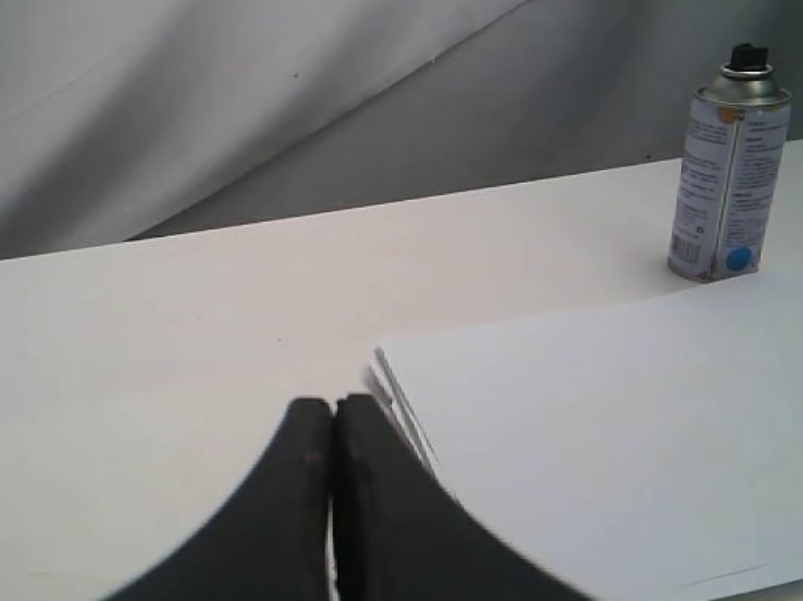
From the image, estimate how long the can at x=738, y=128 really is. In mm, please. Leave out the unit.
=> 160
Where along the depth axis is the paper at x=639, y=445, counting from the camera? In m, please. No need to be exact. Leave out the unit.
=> 0.41
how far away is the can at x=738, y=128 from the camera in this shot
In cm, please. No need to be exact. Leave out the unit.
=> 50
